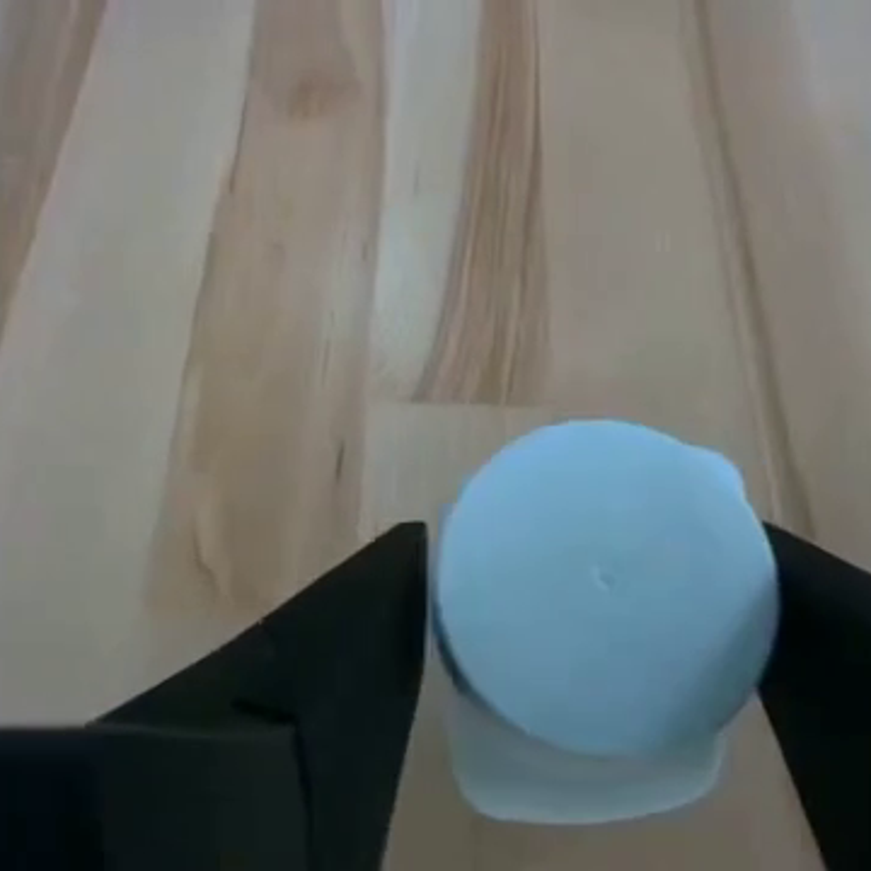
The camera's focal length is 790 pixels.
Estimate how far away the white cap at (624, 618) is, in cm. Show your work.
True size ~ 3.8 cm
Edges: (439, 634), (777, 606)
Apparent size = sqrt((777 - 439)**2 + (634 - 606)**2) = 339 px
Distance from the camera = focal length * true size / apparent size = 790 * 3.8 / 339 = 8.9 cm
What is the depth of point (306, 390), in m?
0.189
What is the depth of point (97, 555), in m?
0.168
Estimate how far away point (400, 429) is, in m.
0.186
